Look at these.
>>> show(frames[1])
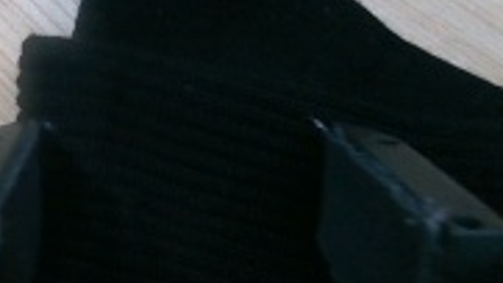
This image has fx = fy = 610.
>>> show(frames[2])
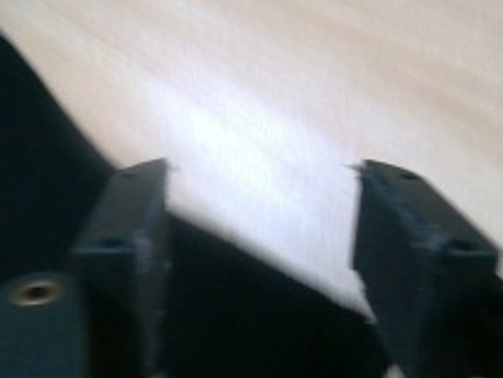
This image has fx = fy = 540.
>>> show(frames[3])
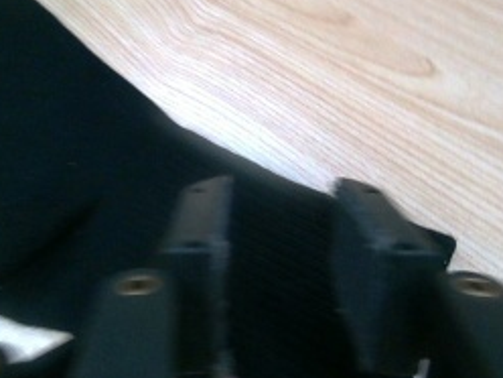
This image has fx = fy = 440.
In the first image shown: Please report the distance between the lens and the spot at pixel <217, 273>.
Approx. 9.3 centimetres.
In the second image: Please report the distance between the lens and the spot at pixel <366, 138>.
Approx. 18.9 centimetres.
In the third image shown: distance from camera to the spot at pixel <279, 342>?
Approx. 10.7 centimetres.
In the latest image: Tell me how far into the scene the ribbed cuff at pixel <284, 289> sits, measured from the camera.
Approx. 11.8 centimetres.
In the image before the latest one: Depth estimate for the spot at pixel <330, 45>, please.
Approx. 21.2 centimetres.
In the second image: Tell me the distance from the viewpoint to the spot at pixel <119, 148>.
Approx. 18.8 centimetres.
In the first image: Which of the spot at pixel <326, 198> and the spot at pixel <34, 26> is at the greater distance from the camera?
The spot at pixel <34, 26>.
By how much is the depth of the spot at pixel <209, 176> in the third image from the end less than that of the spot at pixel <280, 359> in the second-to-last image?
5.1 centimetres.
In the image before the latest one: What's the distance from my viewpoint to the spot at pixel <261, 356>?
Approx. 14.6 centimetres.
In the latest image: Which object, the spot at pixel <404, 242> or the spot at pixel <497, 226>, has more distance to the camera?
The spot at pixel <497, 226>.
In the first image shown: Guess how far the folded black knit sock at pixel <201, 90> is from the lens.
Approx. 9.6 centimetres.
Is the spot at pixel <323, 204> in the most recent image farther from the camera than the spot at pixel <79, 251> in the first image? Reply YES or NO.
YES.
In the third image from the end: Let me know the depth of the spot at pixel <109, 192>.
Approx. 9.2 centimetres.
